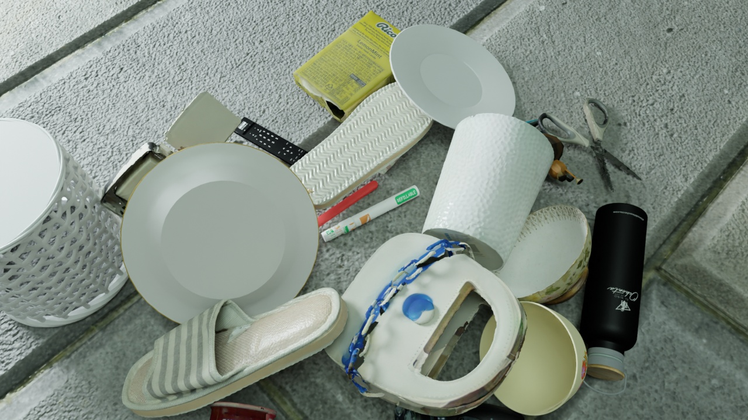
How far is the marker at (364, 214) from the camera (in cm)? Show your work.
Opposite edges: (321, 238), (419, 189)
Real span parallel to the image plane ≈ 14.8 cm
Span in pixels = sqrt((419 - 321)^2 + (238 - 189)^2) = 110 px
Focal length ≈ 540 px
Depth = focal length * real span / span in pixels = 540 * 14.8 / 110 = 72.7 cm
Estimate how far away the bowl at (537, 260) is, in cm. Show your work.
Opposite edges: (544, 207), (543, 303)
Real span parallel to the image plane ≈ 11.5 cm
Span in pixels = sqrt((544 - 543)^2 + (303 - 207)^2) = 96 px
Depth = focal length * real span / span in pixels = 540 * 11.5 / 96 = 64.7 cm
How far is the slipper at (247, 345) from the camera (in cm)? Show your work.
Opposite edges: (122, 402), (340, 295)
Real span parallel to the image plane ≈ 26.6 cm
Span in pixels = sqrt((340 - 122)^2 + (402 - 295)^2) = 243 px
Depth = focal length * real span / span in pixels = 540 * 26.6 / 243 = 59.1 cm
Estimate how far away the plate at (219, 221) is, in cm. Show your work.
Opposite edges: (120, 232), (318, 232)
Real span parallel to the image plane ≈ 23.5 cm
Span in pixels = 318 - 120 = 198 px
Depth = focal length * real span / span in pixels = 540 * 23.5 / 198 = 64.1 cm
